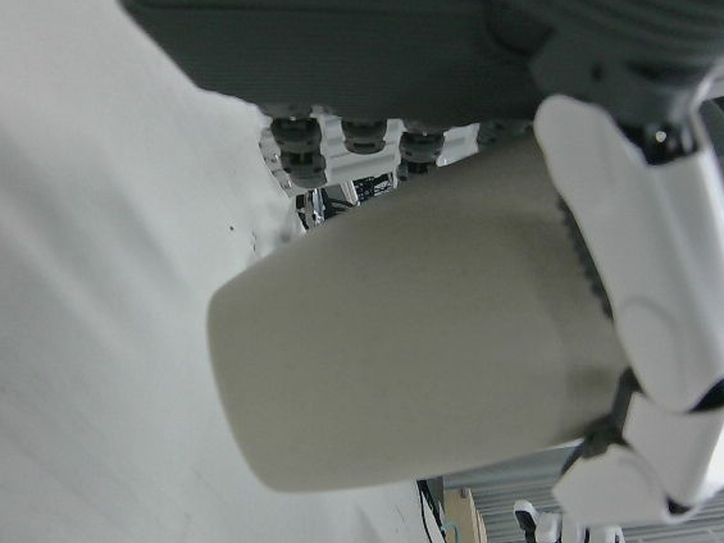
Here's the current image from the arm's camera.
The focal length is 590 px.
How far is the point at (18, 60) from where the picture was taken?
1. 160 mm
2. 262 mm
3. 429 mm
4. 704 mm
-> 2. 262 mm
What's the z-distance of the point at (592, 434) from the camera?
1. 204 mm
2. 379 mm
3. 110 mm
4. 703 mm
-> 3. 110 mm
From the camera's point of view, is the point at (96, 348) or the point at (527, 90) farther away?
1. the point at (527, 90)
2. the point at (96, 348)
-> 2. the point at (96, 348)
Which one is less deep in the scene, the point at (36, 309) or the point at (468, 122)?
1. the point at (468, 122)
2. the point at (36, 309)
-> 1. the point at (468, 122)
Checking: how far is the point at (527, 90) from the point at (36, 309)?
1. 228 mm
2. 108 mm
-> 1. 228 mm
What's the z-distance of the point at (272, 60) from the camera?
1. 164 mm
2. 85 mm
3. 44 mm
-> 2. 85 mm
